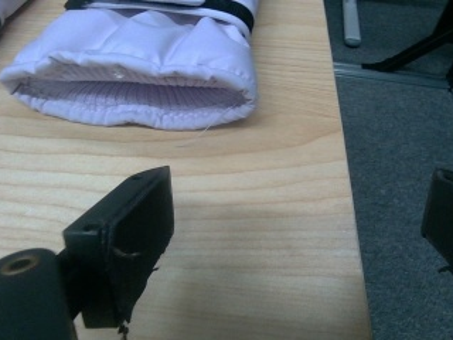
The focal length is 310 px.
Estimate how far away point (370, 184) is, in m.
0.88
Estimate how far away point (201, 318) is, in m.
0.10
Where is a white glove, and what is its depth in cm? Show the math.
Pixel: (135, 61)
Endpoints: (12, 64), (252, 64)
Size in pixels = 252 - 12 = 240 px
Actual size: about 10.7 cm
Depth = focal length * actual size / size in pixels = 310 * 10.7 / 240 = 13.8 cm
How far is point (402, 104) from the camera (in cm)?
111.1
